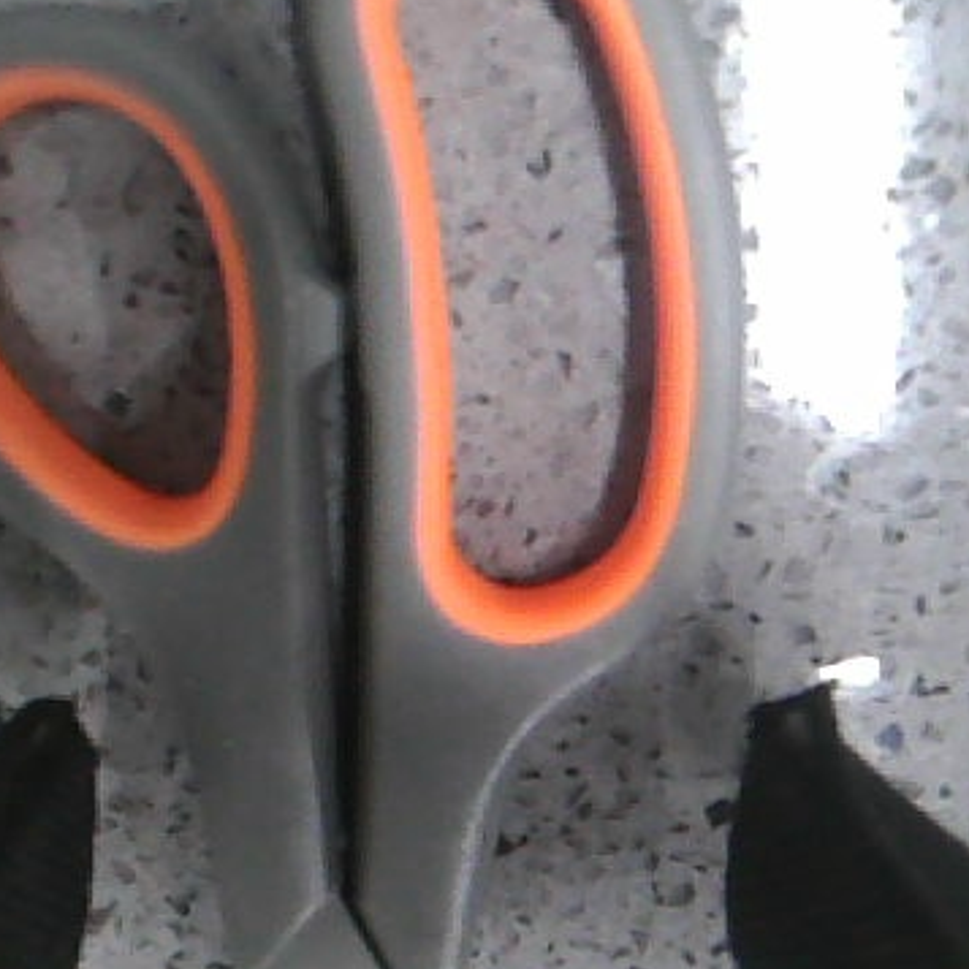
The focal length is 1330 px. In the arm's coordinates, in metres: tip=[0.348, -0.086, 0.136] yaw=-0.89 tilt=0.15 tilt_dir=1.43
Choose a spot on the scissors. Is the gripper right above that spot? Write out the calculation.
Scissors: pixel (348, 845)
Where the gripper would land: (424, 751)
Gap right in the picture ~ -0.007 m
Gap up in the picture ~ -0.011 m
Picture right, in the arm's axes = (cos(yaw), sin(yaw)) = (cos(-0.89), sin(-0.89)) = (0.629, -0.777)
Picture up, in the arm's axes = (-sin(yaw), cos(yaw)) = (0.777, 0.629)
Move = gap right * picture right + gap up * picture up = -0.007 * (0.629, -0.777) + (-0.011) * (0.777, 0.629) = (-0.013, -0.001) m
Goal = tip + move = (0.348, -0.086) + (-0.013, -0.001) = (0.335, -0.087) m
Length of the move = sqrt((-0.013)**2 + (-0.001)**2) = 0.013 m
Lined up (within 0.02 m)? 0.013 < 0.02, so yes
